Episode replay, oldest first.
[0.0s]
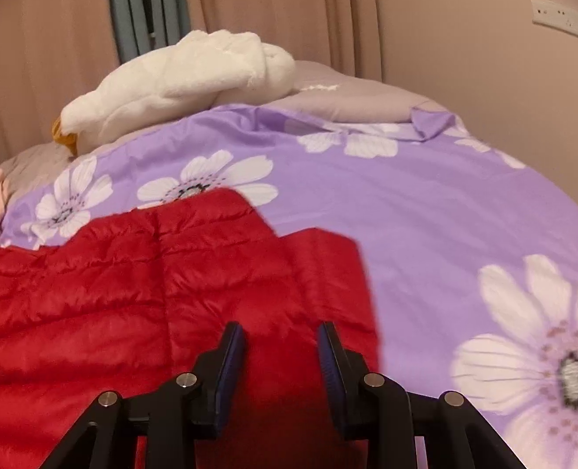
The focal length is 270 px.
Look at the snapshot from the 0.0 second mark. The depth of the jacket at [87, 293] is 15 centimetres.
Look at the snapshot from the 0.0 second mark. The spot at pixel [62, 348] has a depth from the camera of 12 centimetres.
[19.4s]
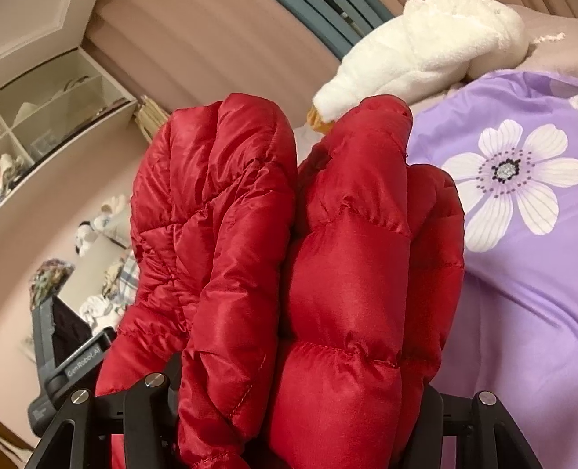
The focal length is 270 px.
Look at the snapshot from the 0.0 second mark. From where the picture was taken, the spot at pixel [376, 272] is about 20 centimetres away.
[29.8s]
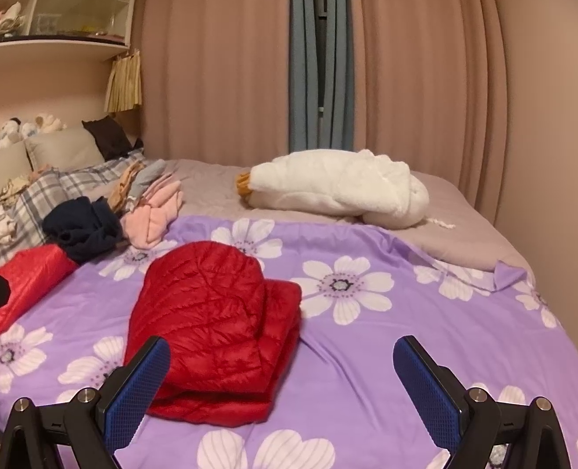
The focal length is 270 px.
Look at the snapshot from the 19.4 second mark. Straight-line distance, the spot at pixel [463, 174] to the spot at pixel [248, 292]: 40 centimetres.
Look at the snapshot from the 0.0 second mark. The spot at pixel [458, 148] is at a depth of 39 centimetres.
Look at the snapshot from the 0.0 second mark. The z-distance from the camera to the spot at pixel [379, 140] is 42 centimetres.
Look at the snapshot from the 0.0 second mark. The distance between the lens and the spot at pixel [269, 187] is 34 centimetres.
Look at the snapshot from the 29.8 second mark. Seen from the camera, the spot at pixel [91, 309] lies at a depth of 49 centimetres.
